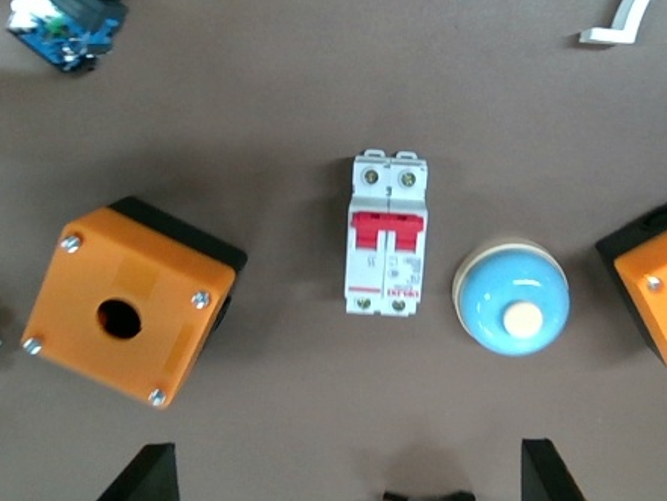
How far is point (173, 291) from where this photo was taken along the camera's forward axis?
0.917ft

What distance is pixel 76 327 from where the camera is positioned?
287 millimetres

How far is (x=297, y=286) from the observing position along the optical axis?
0.344 m

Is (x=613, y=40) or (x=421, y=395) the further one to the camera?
(x=421, y=395)

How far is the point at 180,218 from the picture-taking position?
33.9 centimetres

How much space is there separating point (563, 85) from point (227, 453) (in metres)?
0.299

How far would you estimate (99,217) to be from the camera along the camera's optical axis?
11.35 inches

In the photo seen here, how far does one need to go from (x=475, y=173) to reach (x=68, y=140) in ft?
0.733

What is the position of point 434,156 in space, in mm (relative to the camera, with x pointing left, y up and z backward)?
(-55, 51, -315)

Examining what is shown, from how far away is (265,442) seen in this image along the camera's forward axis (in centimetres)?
37.8

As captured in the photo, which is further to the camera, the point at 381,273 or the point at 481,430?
the point at 481,430

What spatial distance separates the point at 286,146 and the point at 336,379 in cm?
14.3

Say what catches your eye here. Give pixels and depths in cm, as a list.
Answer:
- blue dome button (510, 298): 29.2 cm

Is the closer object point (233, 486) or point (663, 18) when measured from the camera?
point (663, 18)

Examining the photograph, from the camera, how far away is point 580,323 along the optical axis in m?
0.334

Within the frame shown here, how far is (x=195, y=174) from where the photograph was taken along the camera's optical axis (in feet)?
1.084

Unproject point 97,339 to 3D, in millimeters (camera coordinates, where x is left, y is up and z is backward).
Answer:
(111, -42, -288)

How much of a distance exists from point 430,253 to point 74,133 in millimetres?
206
